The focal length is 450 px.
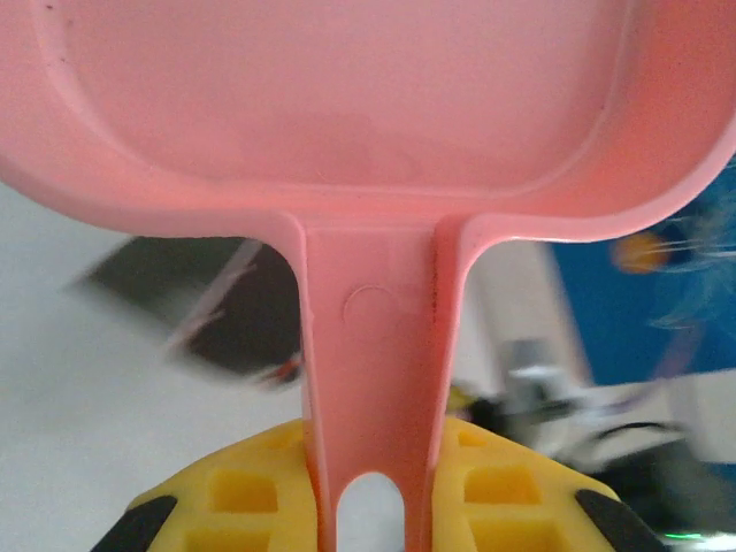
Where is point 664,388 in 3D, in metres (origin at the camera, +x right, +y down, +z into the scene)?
(0.442, 0.169, 0.670)

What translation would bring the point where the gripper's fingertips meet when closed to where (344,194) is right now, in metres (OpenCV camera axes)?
(-0.007, -0.053, 0.006)

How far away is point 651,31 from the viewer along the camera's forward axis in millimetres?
98

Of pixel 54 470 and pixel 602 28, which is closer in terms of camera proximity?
pixel 602 28

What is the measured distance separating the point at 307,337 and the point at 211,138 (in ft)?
0.177

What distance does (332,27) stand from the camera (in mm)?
97

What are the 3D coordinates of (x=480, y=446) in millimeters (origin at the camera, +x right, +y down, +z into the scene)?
(20, 30, 80)

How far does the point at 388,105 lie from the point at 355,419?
0.222 feet

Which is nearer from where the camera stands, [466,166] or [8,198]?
[466,166]

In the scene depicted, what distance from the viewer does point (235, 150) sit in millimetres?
100

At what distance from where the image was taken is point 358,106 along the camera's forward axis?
0.101m

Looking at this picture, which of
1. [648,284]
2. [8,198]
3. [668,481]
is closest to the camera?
[668,481]

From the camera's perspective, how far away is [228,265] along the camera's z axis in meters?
0.274

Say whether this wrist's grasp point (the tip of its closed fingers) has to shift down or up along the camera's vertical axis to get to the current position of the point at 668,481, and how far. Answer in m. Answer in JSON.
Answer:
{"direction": "down", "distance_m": 0.092}

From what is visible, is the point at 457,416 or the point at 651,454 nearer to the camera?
the point at 651,454

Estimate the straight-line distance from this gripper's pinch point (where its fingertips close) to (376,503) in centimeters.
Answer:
47.2

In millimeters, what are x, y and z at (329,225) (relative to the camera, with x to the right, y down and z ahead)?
(-6, -8, 71)

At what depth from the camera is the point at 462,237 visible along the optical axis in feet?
0.224

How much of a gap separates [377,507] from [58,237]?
0.418 m

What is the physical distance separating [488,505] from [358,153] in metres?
0.074

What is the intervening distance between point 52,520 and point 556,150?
378 mm

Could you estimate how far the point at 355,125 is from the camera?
10.1 centimetres

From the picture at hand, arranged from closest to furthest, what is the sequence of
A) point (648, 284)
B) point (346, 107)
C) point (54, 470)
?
point (346, 107)
point (54, 470)
point (648, 284)

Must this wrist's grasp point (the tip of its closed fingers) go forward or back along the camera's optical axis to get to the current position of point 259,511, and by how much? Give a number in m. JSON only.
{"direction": "back", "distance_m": 0.021}

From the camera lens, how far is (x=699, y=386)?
0.642m

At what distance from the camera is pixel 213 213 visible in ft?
0.215

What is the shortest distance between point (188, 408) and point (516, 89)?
0.379 m
